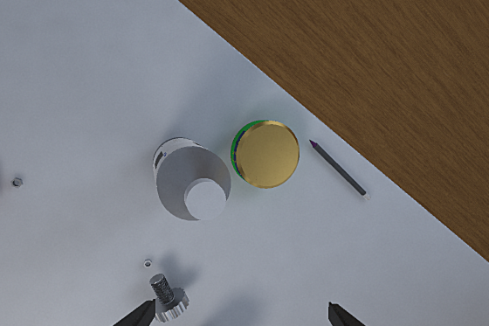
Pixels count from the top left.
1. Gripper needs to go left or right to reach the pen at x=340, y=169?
right
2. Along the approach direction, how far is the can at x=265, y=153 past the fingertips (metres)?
about 0.263 metres
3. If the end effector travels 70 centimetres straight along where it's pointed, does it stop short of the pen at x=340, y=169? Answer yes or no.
no
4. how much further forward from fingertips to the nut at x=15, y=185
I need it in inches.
about 8.5 inches
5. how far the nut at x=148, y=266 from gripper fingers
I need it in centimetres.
about 31.0 centimetres
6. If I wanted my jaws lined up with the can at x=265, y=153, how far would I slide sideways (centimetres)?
right by 2.8 centimetres
